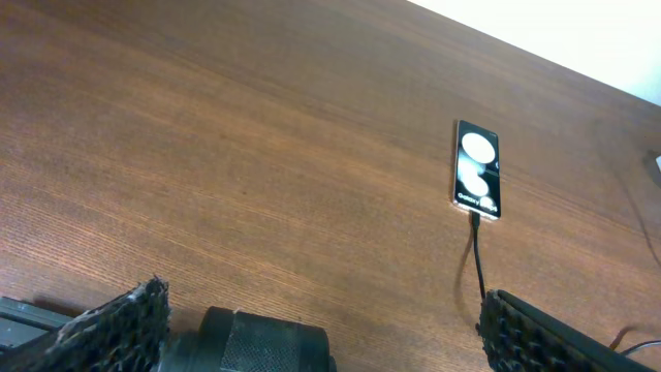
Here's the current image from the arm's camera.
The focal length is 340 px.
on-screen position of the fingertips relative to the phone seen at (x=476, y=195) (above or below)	Below.
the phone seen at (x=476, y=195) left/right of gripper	Right.
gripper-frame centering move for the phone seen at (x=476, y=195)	Right by 8 inches, down by 6 inches.
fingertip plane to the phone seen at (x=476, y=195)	13 inches.
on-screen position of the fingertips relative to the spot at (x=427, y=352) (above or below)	Above.
